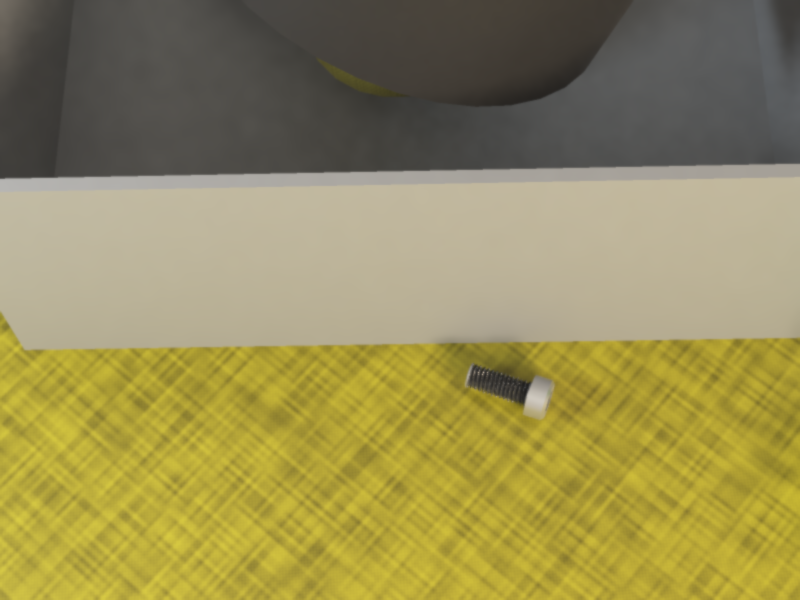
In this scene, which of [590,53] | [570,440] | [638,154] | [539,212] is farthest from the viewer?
[638,154]

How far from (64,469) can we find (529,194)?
0.21m

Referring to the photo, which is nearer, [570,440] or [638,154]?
[570,440]

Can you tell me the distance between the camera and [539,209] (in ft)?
1.59

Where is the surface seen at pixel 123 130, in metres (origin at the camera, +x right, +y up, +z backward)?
(-0.114, 0.070, -0.622)

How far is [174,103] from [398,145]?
3.76 inches

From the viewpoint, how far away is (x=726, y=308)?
0.55 m

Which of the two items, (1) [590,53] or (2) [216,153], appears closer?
(1) [590,53]

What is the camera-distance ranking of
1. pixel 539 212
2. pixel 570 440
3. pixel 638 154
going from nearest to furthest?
pixel 539 212
pixel 570 440
pixel 638 154

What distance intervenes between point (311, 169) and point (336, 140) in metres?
0.02

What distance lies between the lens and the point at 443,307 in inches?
21.65

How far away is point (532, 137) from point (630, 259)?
0.11 metres

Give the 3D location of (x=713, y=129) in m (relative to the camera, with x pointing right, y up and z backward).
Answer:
(0.127, 0.069, -0.613)

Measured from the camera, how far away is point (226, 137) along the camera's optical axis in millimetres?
619

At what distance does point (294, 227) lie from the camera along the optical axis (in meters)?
0.50

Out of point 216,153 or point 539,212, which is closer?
point 539,212

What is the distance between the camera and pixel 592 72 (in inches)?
24.69

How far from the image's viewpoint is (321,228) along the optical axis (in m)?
0.50

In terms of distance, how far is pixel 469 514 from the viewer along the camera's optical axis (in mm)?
548

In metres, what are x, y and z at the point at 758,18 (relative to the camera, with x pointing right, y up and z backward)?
(0.150, 0.118, -0.631)

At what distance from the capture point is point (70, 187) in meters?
0.47

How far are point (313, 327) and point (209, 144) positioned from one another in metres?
0.10

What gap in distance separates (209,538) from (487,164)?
0.19 meters
